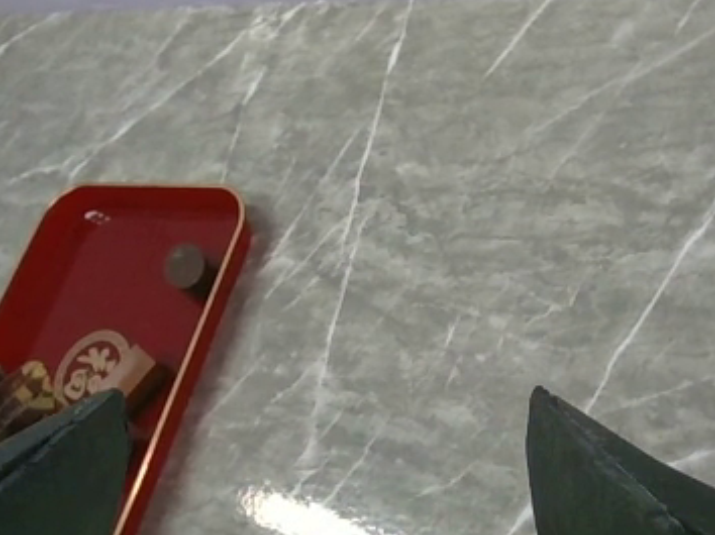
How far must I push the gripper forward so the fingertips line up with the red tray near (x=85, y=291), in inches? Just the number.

9.8

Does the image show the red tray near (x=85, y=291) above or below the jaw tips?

above

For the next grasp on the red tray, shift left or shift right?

left

